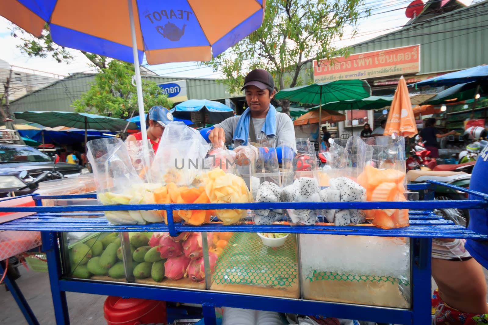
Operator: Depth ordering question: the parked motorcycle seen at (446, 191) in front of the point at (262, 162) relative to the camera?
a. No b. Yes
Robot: a
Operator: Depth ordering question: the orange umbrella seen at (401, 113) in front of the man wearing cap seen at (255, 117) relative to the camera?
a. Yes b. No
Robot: b
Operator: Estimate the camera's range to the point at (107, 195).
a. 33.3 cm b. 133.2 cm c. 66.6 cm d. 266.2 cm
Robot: b
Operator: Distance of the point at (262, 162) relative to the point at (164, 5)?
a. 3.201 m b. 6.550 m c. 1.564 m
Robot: c
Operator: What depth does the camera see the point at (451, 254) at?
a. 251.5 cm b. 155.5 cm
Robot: b
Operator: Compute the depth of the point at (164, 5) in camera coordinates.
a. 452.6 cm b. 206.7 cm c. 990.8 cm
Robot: b
